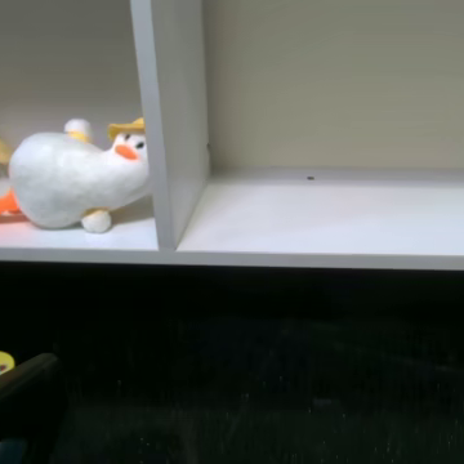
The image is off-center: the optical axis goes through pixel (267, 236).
How far is the white plush duck from the closed-fingertip point along each camera axis (x forward, y left, z up)? Report x, y, z in meters, measured from the fingertips.
=> (0.215, 0.143, 0.072)
